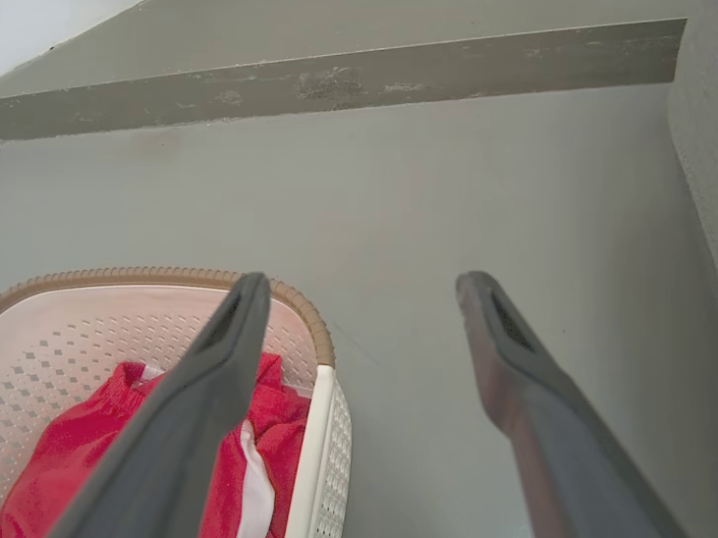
- distance camera to the spot at pixel (682, 400) (millimeters): 331
- larger camera distance the spot at pixel (54, 502) or the basket near (43, 339): basket near (43, 339)
- relative depth the spot at pixel (634, 155) wrt the spot at pixel (363, 384) (millimeters): 64
- front-most of the spot at pixel (108, 193), the spot at pixel (467, 159): spot at pixel (467, 159)
- the spot at pixel (248, 77) distance from viewpoint (millimeters): 564
- point-to-point distance the spot at pixel (54, 502)–the basket near (43, 339) (millimeters): 130
